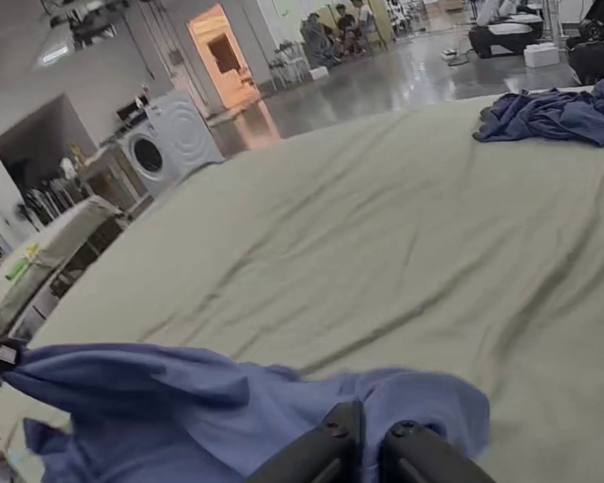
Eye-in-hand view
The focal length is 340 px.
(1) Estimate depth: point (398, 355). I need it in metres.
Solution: 0.306 metres
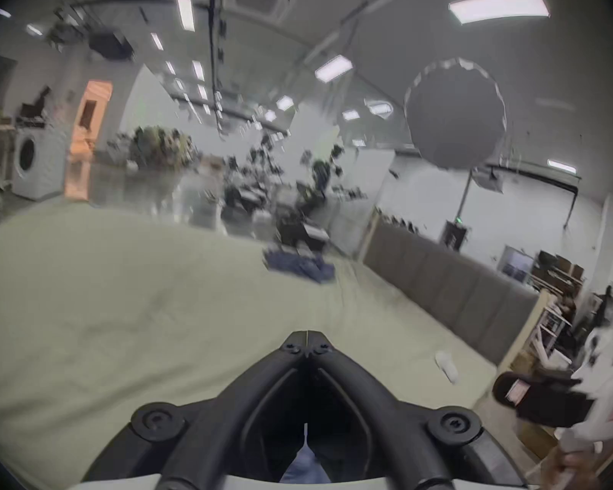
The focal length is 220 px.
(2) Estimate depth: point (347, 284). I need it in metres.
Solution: 1.036 metres
